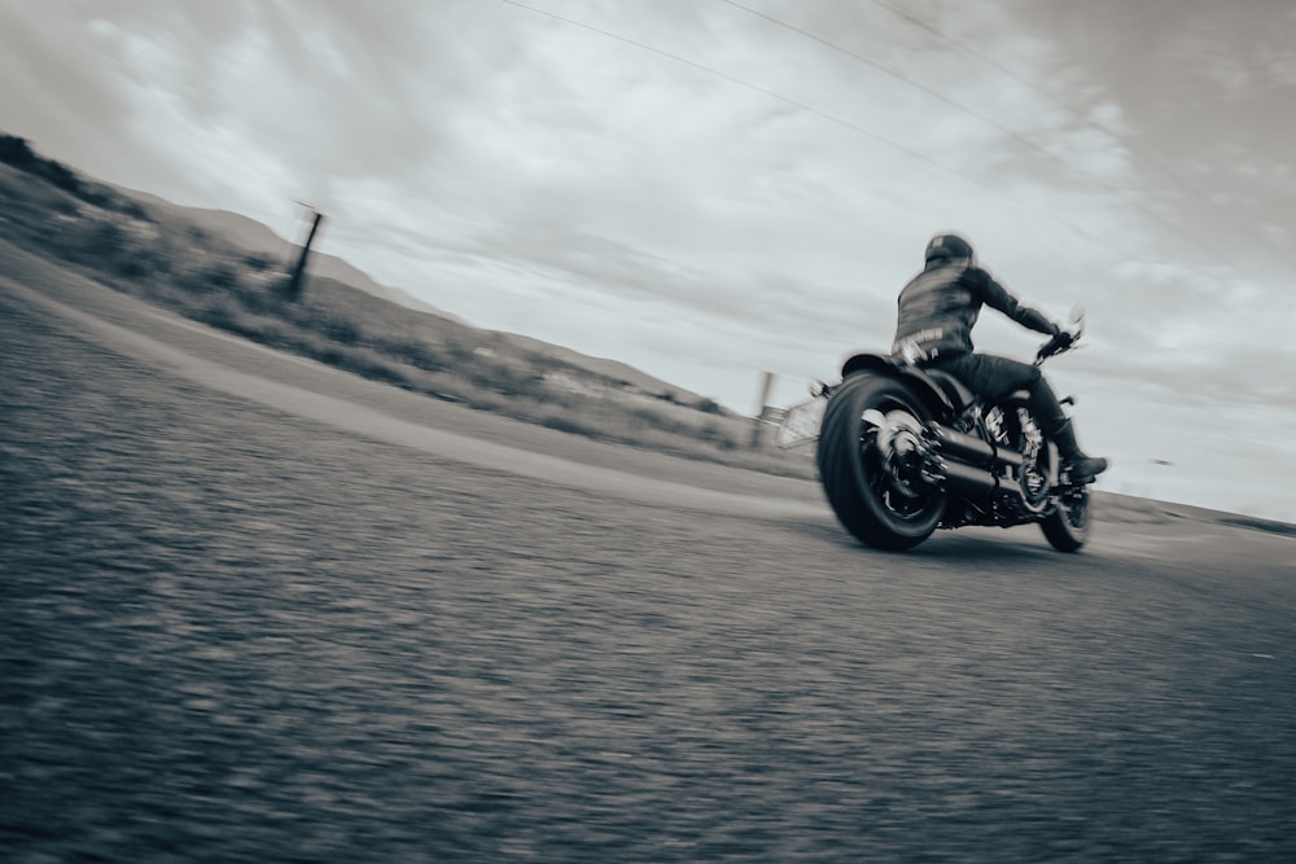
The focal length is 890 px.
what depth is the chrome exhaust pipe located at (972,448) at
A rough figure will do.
Maybe 405 centimetres.
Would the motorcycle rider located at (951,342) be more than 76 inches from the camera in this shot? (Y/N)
Y
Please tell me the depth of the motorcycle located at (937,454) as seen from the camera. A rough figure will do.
Estimated at 389 centimetres.
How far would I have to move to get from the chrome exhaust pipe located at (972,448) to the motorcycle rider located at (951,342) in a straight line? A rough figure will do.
Somewhere around 50 centimetres.
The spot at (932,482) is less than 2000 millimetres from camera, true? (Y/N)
N
